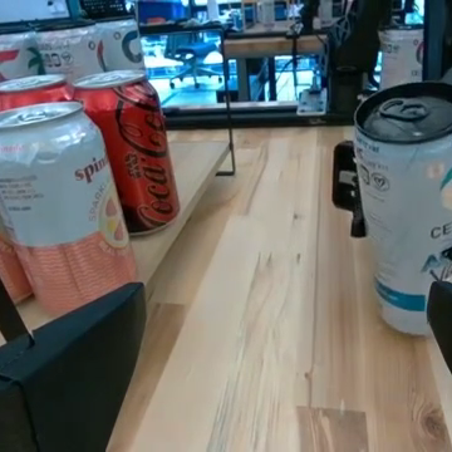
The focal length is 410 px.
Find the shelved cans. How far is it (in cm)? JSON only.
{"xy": [50, 200], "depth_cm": 22.3}
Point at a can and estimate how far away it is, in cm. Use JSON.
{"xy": [418, 206], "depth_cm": 21.5}
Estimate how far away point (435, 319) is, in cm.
10.5
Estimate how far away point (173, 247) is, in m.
0.423
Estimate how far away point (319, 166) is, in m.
0.586
